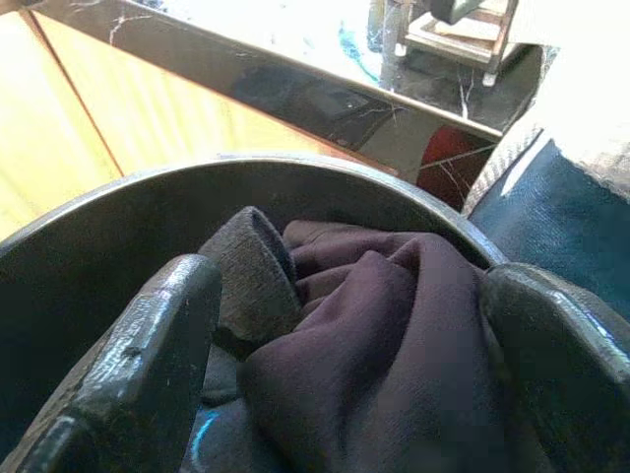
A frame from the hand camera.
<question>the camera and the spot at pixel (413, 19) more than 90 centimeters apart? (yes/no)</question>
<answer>no</answer>
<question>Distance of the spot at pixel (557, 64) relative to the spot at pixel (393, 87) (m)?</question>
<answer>That's roughly 0.195 meters.</answer>
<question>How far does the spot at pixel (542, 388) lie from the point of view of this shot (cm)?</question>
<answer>Somewhere near 7.8 centimeters.</answer>
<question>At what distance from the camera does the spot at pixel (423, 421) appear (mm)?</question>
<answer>84 millimeters.</answer>
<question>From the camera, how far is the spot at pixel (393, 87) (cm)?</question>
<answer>About 42.8 centimeters from the camera.</answer>
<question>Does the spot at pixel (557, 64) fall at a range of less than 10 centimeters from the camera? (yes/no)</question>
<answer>no</answer>
